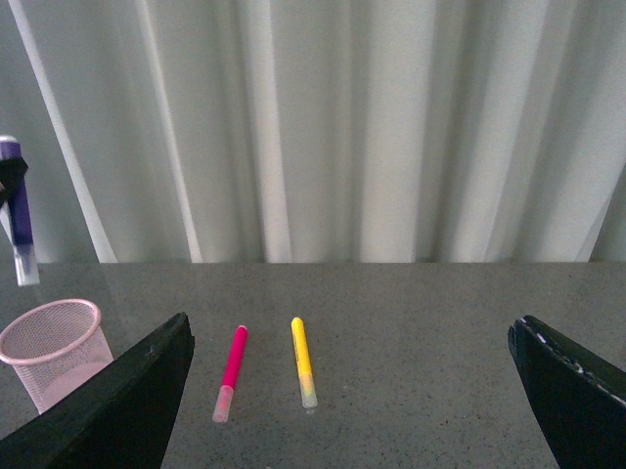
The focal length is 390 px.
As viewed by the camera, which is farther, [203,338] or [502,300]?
[502,300]

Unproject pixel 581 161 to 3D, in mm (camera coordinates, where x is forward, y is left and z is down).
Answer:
(566, -393, -114)

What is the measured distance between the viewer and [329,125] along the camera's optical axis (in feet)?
1.88

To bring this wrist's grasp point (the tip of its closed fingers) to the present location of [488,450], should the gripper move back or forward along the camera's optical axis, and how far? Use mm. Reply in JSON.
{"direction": "forward", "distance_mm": 266}

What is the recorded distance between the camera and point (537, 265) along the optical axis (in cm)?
63.2

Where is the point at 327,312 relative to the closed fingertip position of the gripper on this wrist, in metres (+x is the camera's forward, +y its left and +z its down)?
(0.445, -0.011, 0.079)

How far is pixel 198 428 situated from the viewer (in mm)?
394

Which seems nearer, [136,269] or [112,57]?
[112,57]

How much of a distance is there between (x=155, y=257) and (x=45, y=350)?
1.059 feet

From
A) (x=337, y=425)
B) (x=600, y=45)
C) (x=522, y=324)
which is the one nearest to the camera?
(x=522, y=324)

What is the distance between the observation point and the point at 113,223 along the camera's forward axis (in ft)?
2.11

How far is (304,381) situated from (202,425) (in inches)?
4.50

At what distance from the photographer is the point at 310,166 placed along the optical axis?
23.16 inches

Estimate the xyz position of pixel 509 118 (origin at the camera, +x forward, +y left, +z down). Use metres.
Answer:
(0.527, -0.267, -0.165)

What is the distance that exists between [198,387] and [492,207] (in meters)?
0.49

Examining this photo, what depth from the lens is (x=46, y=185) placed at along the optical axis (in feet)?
2.12

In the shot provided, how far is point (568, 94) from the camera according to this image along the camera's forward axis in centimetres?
55.1

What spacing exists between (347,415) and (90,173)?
1.647 ft

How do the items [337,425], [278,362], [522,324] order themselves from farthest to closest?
[278,362], [337,425], [522,324]

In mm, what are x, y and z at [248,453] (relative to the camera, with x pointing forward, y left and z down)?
(369, 62, 205)

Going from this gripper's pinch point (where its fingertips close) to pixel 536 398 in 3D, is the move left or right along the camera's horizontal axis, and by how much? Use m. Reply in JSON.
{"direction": "right", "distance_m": 0.044}

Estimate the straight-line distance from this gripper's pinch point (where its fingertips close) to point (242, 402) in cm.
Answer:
36.5

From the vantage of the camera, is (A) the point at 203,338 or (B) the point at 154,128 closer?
(A) the point at 203,338

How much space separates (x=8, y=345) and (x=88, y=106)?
34.3 centimetres

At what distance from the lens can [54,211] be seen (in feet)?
2.19

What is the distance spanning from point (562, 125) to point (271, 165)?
17.16 inches

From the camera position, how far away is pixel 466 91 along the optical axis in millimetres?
559
